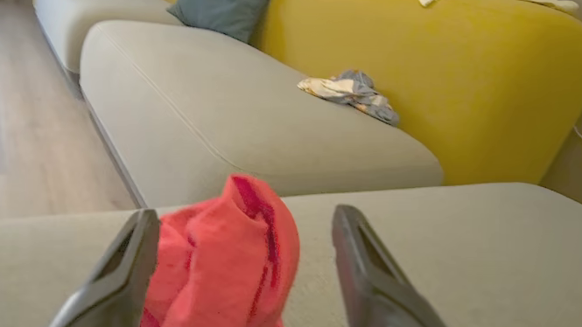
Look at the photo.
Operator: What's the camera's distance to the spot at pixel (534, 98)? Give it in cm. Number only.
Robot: 95.6
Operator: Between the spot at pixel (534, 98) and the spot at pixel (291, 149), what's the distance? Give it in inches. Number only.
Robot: 21.8
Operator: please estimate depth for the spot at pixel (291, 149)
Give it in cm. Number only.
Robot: 75.2
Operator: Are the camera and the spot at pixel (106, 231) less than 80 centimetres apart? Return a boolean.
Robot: True
